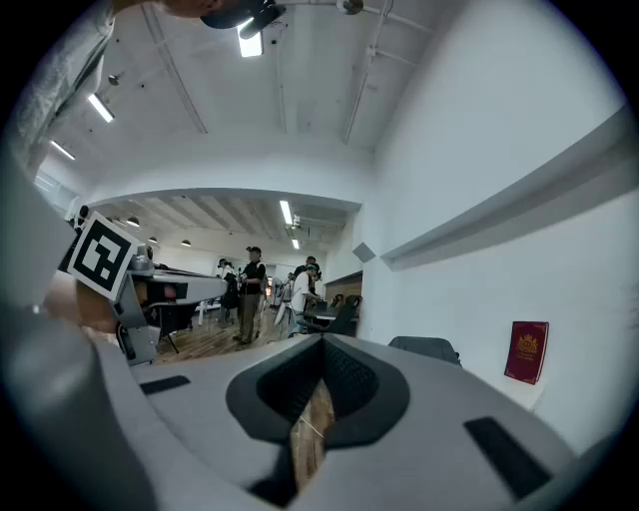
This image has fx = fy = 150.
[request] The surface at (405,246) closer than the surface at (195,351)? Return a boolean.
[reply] true
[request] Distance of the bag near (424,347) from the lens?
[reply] 57.8 cm
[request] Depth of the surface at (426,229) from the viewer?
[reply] 86.3 cm
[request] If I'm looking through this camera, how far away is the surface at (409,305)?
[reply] 113.7 cm
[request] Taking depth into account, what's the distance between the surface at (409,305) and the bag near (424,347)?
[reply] 61.2 cm
